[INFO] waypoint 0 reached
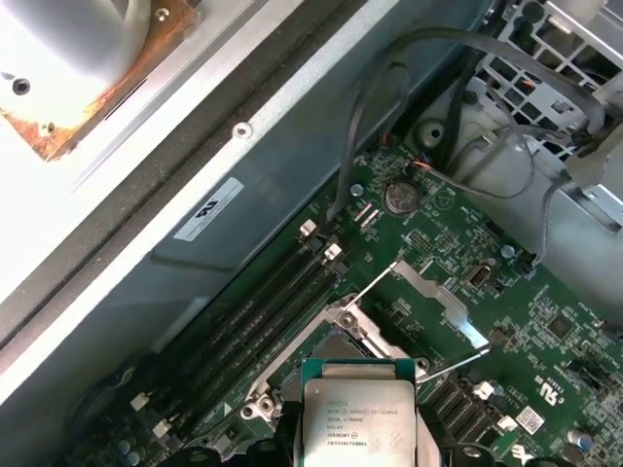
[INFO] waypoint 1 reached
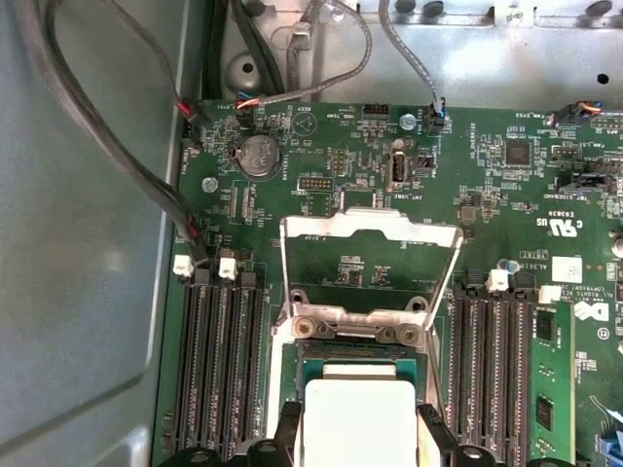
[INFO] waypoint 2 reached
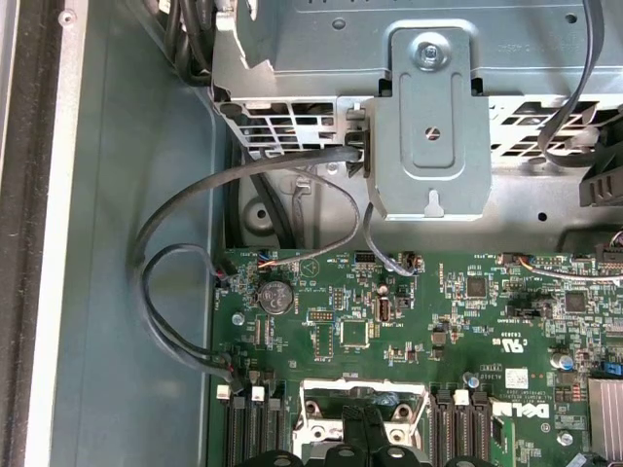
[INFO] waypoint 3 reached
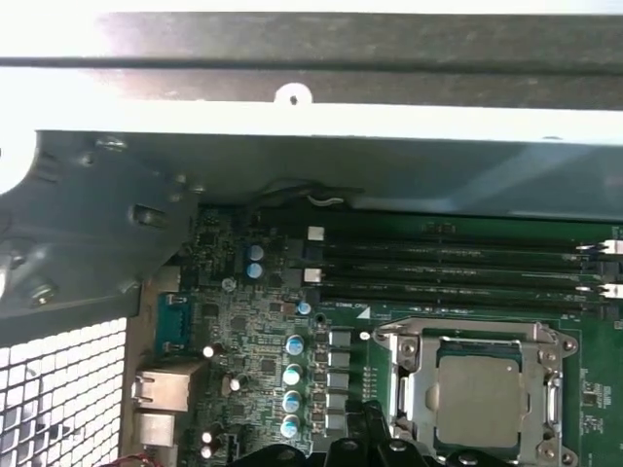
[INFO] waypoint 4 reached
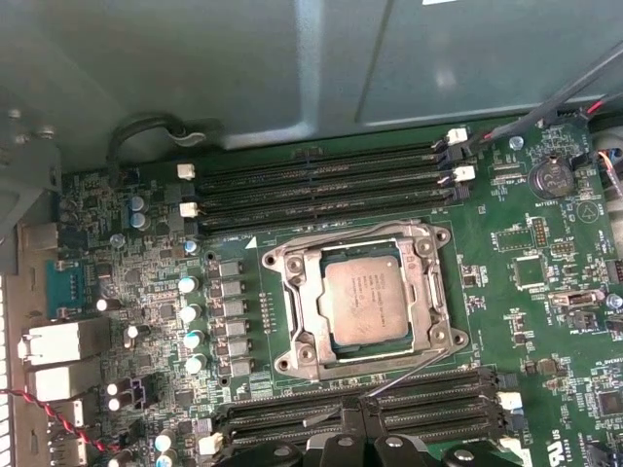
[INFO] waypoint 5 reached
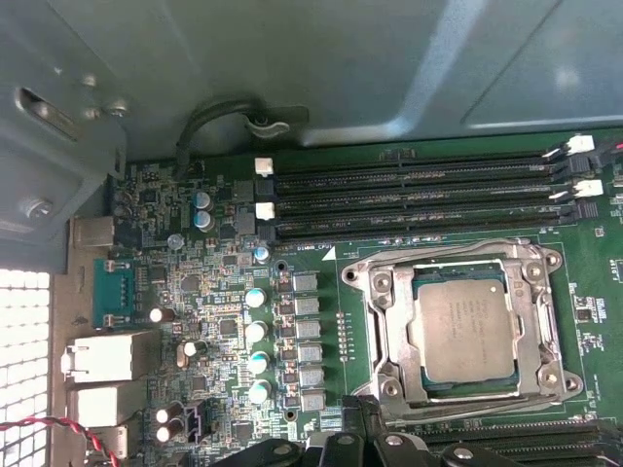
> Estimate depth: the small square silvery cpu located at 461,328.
17 cm
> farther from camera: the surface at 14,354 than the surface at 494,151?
no
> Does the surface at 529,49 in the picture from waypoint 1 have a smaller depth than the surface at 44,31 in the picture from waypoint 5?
no
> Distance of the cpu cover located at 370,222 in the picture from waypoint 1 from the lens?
12 cm
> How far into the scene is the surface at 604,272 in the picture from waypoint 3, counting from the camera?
18 cm
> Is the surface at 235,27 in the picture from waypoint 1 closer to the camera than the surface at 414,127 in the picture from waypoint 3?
no
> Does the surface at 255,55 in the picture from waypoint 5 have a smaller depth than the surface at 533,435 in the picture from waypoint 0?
yes
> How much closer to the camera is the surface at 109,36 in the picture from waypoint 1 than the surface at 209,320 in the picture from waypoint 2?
11 cm
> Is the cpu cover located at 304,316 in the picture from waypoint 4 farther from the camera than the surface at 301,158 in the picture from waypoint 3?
yes
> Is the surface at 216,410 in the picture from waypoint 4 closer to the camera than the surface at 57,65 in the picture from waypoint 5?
no
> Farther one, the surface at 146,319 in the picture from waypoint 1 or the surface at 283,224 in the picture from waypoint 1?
the surface at 146,319 in the picture from waypoint 1
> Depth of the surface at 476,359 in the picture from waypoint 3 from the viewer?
19 cm
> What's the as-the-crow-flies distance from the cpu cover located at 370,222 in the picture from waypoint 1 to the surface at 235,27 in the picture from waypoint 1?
16 cm
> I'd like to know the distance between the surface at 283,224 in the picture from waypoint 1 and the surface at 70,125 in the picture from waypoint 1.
7 cm
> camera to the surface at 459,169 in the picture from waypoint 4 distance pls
20 cm
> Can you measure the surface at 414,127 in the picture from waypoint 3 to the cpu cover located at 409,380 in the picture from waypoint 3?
16 cm
